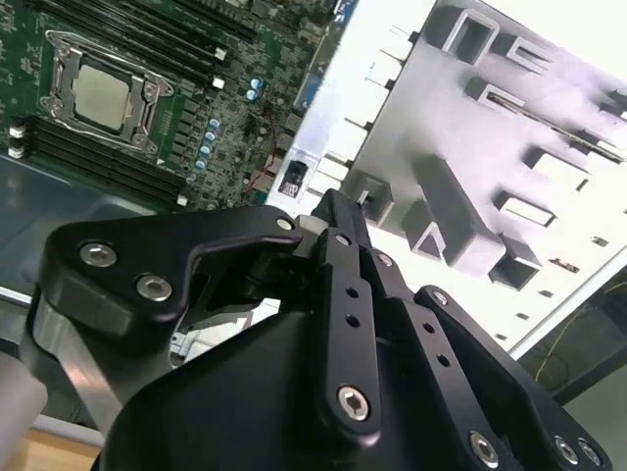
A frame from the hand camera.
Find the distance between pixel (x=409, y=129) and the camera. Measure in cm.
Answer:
Approximately 34.2 centimetres
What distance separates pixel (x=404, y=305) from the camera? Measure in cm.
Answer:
Approximately 10.2 centimetres
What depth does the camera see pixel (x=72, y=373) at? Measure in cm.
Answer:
Approximately 7.4 centimetres
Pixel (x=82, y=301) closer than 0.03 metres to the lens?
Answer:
No
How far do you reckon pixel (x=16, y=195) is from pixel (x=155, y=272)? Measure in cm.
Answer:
Approximately 32.9 centimetres
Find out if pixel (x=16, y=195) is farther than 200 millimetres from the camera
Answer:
Yes
